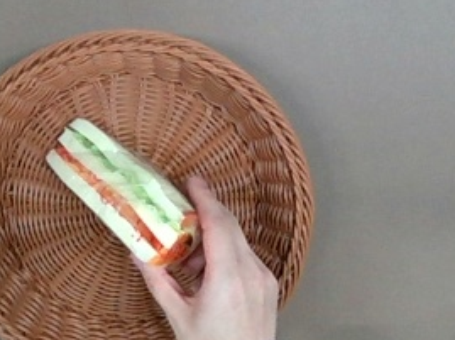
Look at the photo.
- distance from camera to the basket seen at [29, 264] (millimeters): 569
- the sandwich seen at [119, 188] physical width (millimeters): 51
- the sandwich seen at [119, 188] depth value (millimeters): 465
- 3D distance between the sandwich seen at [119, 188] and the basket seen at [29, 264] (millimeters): 152
